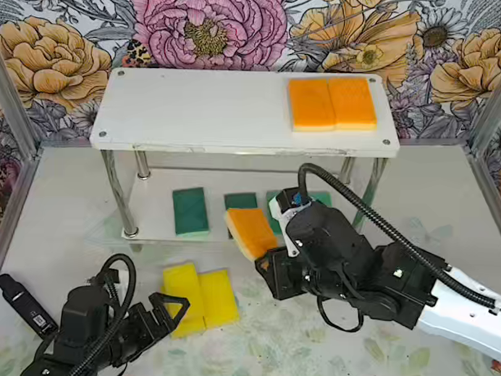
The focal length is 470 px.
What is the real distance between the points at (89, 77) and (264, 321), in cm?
69.8
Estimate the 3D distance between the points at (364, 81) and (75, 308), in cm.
60.3
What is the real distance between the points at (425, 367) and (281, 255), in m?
0.437
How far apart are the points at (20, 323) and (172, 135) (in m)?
0.499
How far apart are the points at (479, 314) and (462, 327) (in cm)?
2.1
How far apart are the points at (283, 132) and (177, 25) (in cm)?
41.2
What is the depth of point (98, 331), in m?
0.648
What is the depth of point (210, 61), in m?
1.098
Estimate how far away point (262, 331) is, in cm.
91.7
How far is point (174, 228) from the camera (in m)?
0.977
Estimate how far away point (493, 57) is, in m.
1.096
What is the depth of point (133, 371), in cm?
86.1
